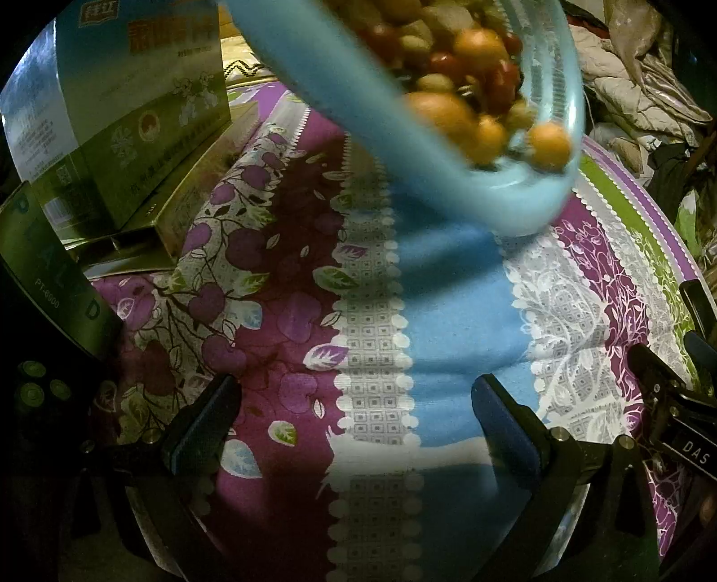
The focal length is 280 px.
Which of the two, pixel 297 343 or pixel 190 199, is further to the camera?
pixel 190 199

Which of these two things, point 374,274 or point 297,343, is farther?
point 374,274

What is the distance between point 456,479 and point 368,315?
0.239 feet

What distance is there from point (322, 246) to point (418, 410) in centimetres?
8.8

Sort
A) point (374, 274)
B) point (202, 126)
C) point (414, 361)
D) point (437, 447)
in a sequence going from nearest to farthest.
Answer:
point (437, 447) → point (414, 361) → point (374, 274) → point (202, 126)

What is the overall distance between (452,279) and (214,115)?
218mm

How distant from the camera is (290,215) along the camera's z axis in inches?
5.83

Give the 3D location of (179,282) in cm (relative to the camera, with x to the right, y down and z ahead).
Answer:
(-8.6, -0.4, 11.3)

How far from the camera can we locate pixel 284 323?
0.109 metres

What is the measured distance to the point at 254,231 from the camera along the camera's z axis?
137 mm

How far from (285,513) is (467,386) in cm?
8.1

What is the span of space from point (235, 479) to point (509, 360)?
0.116 metres

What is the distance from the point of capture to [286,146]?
8.07 inches

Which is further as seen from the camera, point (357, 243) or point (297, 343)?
point (357, 243)

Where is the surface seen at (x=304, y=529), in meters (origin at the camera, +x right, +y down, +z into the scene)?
(-0.017, 0.077, 0.063)

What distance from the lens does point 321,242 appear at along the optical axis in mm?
136

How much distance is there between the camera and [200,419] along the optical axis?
0.227 feet

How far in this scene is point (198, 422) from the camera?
68 millimetres

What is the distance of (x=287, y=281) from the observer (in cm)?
12.2

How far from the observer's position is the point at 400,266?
0.420ft

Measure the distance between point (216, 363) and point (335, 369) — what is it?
0.048 meters

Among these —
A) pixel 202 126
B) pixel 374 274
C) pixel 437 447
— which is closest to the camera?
pixel 437 447

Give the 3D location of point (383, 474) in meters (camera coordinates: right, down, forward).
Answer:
(0.008, 0.061, 0.077)
